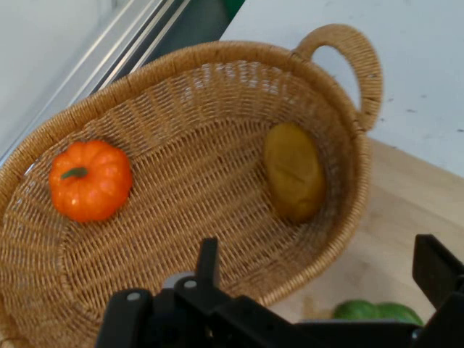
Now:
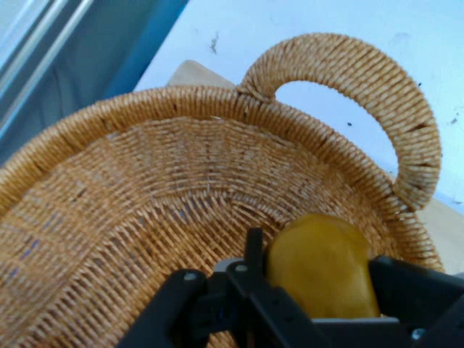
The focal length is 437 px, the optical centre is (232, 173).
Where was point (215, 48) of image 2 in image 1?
hidden
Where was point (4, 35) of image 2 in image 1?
[97, 66]
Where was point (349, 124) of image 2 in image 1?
hidden
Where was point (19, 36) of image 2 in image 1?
[106, 66]
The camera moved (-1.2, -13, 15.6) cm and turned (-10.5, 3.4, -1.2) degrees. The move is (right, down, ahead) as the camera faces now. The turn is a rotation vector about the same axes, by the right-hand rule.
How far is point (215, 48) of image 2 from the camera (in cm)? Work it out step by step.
In image 1: hidden, so can't triangulate
Depth ~ 36.7 cm
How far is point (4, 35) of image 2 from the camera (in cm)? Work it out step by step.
In image 1: (97, 66)
Lens distortion: small
Corrected for the turn = (97, 66) rotated by (10.5, -3.4, 1.2) degrees = (61, -31)
Disparity in y = -31 - 35 = -66 px
Pixels from centre = -31 - 173 = -204 px
Depth = (focal length * move down - pixels from centre * move ahead) / disparity = (437 * (-13) - (-204) * 15.6) / (-66) = (-5681 - (-3182.4)) / (-66) = -2498.6 / (-66) = 37.9 cm
